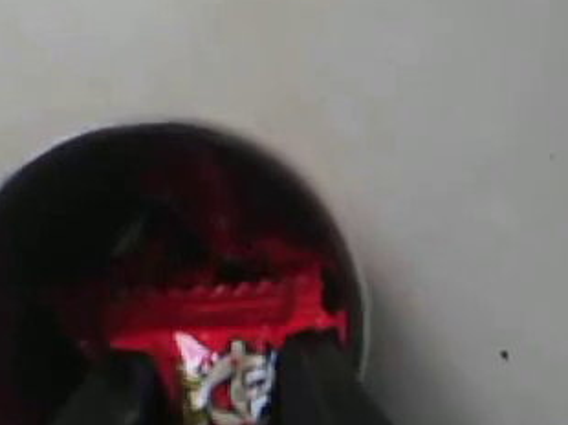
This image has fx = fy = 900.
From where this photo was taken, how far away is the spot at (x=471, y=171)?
Depth: 8.6 in.

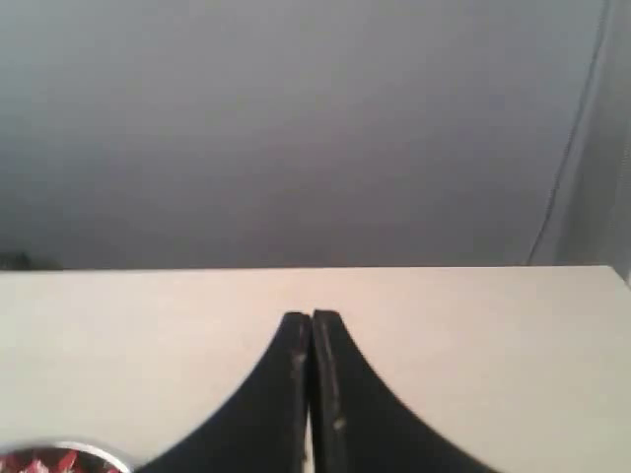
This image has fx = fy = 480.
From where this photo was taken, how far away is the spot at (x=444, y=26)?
Depth: 30.7 in.

